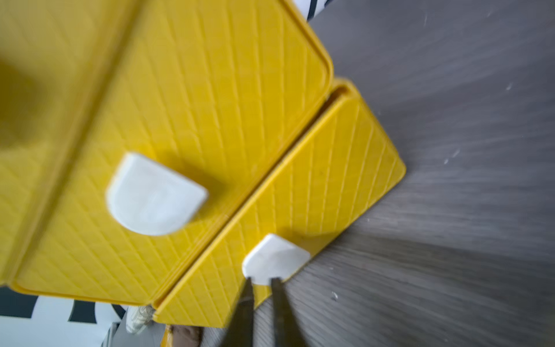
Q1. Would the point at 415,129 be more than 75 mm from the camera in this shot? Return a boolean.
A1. True

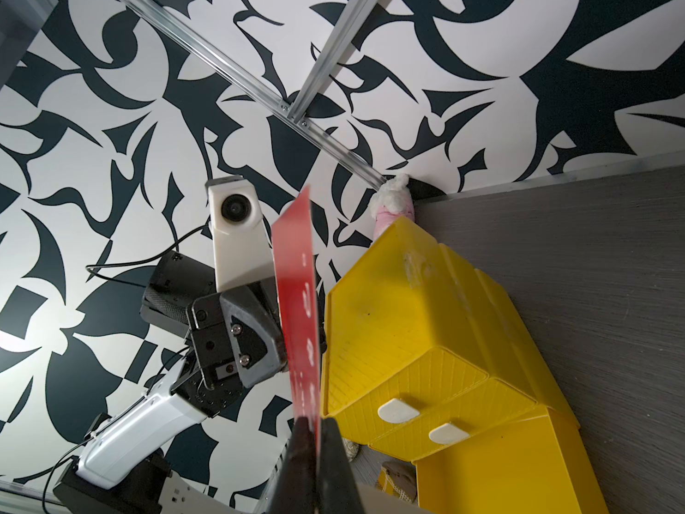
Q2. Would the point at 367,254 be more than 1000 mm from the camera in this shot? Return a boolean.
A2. False

